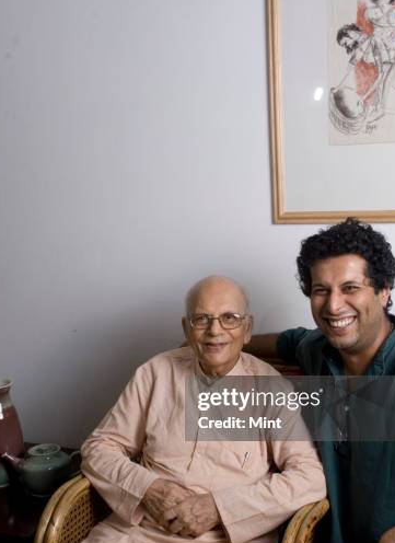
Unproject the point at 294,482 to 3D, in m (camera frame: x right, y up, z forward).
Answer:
(0.26, -0.55, 1.81)

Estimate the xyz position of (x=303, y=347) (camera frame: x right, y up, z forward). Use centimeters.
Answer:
(32, -23, 207)

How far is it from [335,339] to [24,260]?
56.6 inches

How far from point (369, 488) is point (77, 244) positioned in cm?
142

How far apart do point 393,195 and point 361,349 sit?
56 centimetres

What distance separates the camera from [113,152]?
253 cm

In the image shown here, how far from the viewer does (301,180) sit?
223 cm

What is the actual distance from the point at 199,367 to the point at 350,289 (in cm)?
53

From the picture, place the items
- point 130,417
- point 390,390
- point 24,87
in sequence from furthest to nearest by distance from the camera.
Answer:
point 24,87 > point 130,417 > point 390,390

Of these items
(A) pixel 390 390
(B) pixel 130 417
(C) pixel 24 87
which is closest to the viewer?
(A) pixel 390 390

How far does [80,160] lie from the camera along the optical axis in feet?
8.51

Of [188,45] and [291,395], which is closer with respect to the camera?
[291,395]

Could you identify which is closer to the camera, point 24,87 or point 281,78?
point 281,78

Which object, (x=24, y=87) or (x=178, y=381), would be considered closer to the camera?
(x=178, y=381)

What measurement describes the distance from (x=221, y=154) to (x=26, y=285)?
3.20 ft

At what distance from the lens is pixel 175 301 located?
2.50m

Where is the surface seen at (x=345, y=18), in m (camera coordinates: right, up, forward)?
(0.44, 0.76, 2.11)

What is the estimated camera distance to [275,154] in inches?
88.5

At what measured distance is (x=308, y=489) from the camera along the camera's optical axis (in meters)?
1.81

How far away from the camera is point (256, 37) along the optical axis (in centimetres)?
225

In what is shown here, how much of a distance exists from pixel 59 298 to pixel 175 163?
72 centimetres

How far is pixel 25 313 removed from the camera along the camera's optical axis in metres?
2.80

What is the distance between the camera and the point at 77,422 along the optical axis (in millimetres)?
2773
